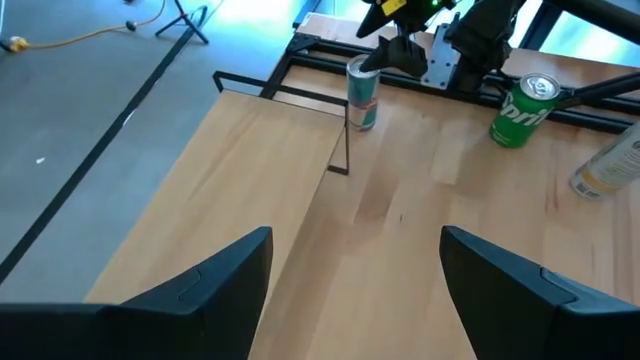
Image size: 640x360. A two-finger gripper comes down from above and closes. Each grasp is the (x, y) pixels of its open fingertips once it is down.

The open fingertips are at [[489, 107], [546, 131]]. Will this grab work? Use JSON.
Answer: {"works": false, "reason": "misses"}

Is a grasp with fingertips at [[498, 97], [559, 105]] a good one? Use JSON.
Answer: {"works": true}

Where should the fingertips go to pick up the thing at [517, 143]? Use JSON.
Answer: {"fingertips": [[502, 89], [557, 114]]}

